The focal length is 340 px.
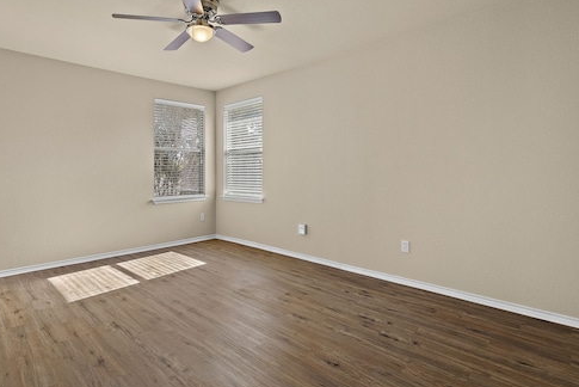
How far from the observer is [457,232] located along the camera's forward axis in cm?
328

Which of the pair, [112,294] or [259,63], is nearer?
[112,294]

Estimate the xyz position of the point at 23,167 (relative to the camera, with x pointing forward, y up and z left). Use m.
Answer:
(3.61, 0.29, 3.05)

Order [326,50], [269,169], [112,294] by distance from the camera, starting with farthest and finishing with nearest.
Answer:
[269,169] → [326,50] → [112,294]

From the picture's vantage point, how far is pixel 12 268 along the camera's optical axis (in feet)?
11.8

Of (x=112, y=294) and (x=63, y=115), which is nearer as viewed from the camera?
(x=112, y=294)

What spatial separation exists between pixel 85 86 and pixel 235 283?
3.11 m

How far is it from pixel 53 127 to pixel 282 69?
2.96 metres

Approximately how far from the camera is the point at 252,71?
14.8ft

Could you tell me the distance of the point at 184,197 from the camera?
5258 millimetres

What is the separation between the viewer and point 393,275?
3.73 m

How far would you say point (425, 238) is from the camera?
11.4ft

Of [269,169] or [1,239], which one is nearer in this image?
[1,239]

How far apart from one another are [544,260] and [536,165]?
0.73 meters

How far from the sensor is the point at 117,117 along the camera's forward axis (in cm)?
439

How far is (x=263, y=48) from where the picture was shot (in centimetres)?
368

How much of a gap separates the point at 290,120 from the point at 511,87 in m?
2.42

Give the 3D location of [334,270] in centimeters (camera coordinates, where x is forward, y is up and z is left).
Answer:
(410, -88, -50)

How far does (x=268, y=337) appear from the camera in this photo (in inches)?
96.7

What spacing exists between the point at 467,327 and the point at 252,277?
1987mm

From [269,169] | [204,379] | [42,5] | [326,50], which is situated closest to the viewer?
[204,379]

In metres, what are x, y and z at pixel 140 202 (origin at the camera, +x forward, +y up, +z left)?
(4.72, -0.12, 2.15)

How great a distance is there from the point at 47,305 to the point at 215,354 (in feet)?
5.79
